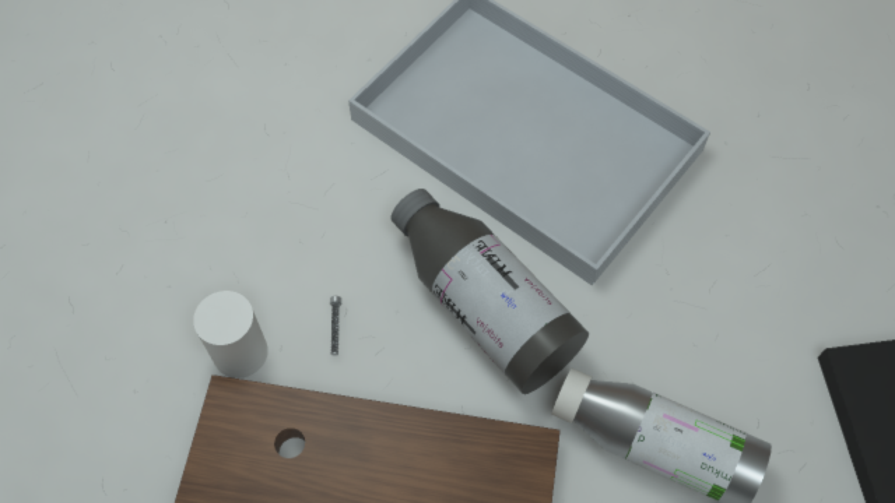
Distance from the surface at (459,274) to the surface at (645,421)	14 centimetres
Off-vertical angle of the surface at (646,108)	2°
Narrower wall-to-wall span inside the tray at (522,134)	13 centimetres
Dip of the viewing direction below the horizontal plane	62°
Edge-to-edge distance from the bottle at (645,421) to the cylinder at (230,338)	18 centimetres
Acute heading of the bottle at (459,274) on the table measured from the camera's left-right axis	51°
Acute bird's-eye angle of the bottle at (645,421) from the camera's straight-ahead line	64°
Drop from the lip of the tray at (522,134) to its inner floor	2 centimetres
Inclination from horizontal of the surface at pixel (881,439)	0°
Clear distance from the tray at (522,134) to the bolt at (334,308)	11 centimetres
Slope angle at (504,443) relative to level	0°
